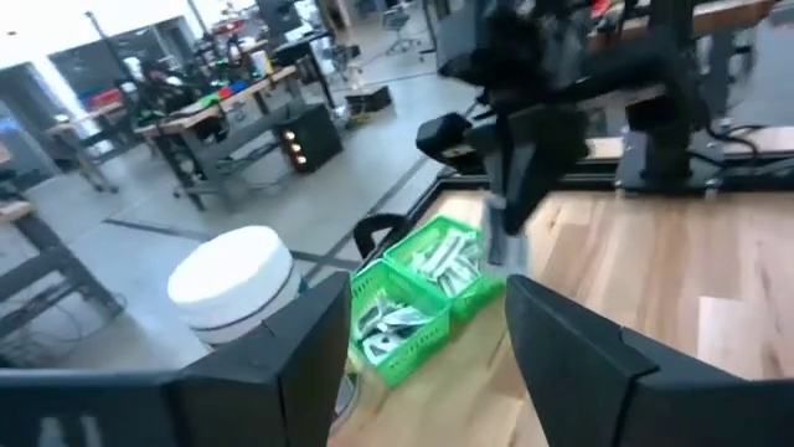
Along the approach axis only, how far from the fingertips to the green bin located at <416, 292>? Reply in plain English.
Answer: In the pointing direction, the distance still to close between the jaws and the green bin located at <416, 292> is 34.6 cm.
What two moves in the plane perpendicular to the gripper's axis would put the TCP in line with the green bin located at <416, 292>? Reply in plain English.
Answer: To line the gripper up with the green bin located at <416, 292> in its own frame, it should move 0.9 cm to the right and 19.2 cm down.
